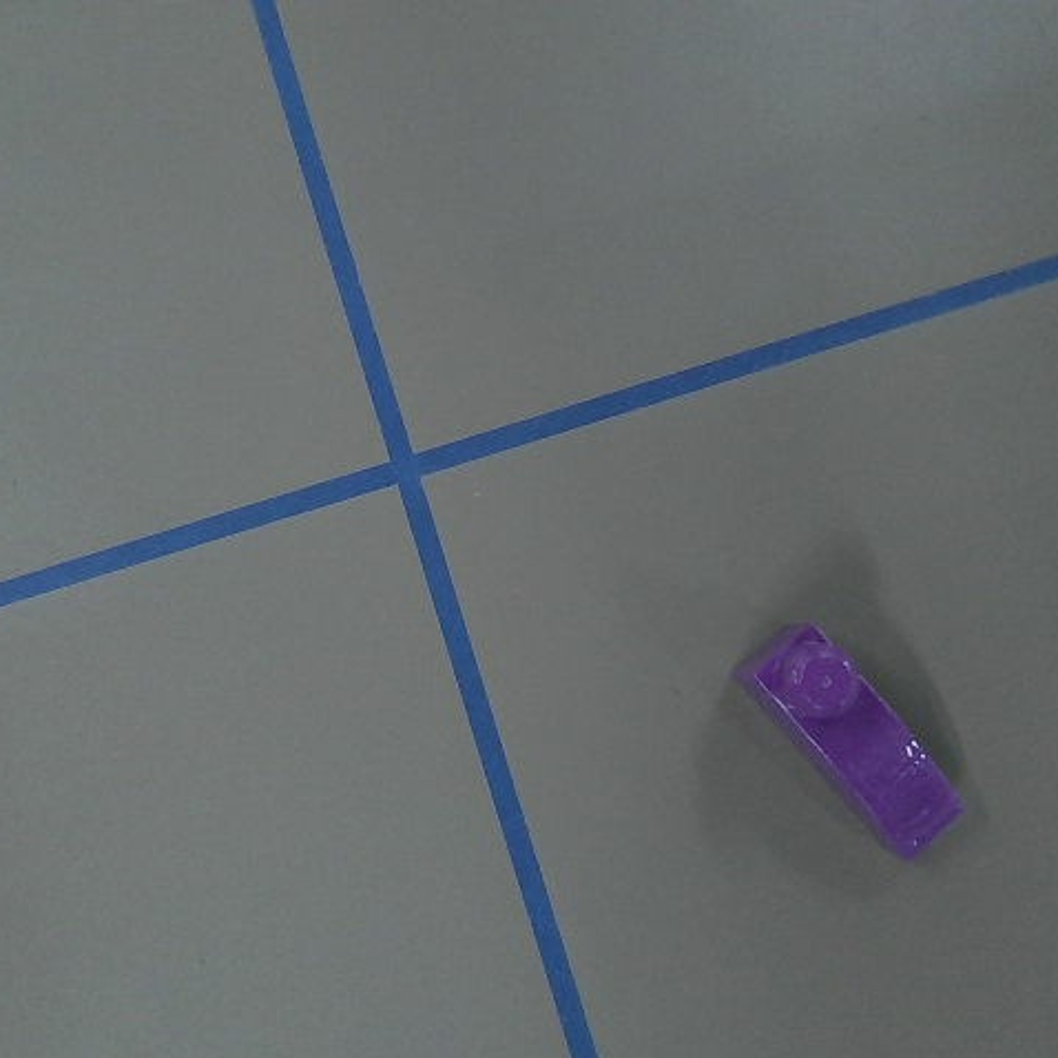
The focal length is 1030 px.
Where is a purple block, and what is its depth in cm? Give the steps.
Location: (804, 676)
Edge pixels: (770, 642), (940, 831)
Apparent size = √((940 − 770)² + (831 − 642)²) = 254 px
True size ≈ 9.5 cm
Distance = focal length × true size ÷ apparent size = 1030 × 9.5 ÷ 254 = 38.5 cm
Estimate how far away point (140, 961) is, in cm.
41.1
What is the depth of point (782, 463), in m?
0.429
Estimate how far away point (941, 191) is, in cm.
44.1
